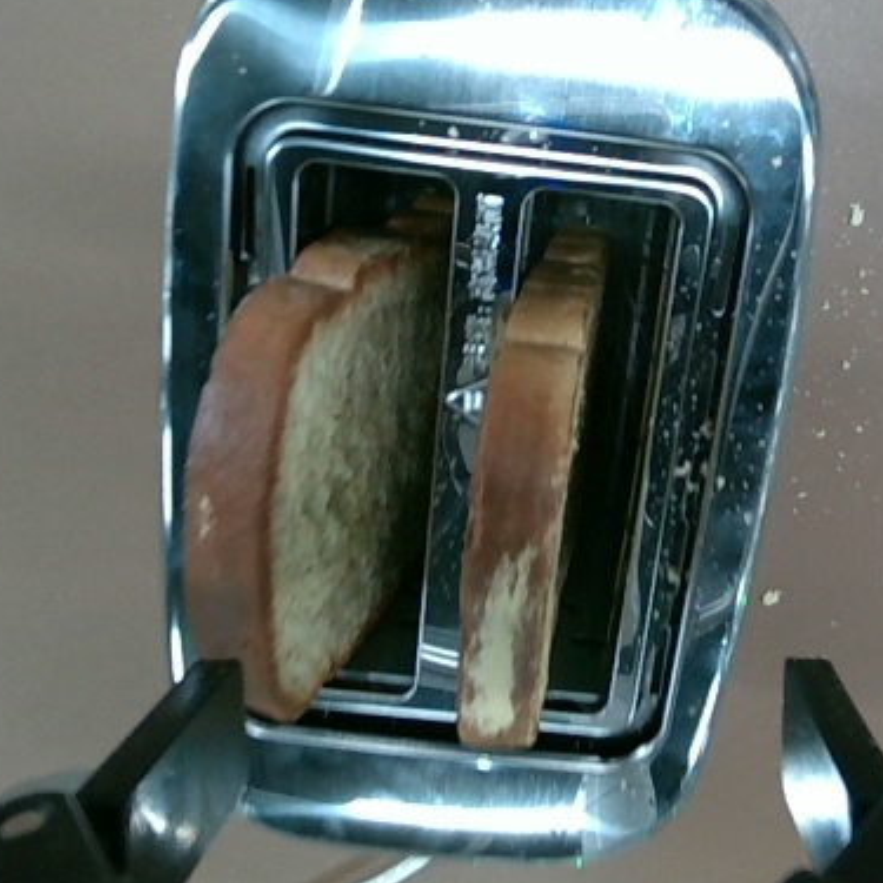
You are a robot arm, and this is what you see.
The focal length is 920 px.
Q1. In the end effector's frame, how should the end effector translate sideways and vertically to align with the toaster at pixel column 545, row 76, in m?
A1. right: 0.004, then up: 0.114

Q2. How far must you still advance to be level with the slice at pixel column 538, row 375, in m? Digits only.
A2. 0.025

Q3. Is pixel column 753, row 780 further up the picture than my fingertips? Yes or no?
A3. no

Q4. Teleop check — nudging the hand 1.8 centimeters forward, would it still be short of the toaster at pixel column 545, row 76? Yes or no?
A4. yes

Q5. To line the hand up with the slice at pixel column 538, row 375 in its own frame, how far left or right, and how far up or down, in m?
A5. right: 0.003, then up: 0.052

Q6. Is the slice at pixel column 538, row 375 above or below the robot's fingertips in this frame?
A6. above

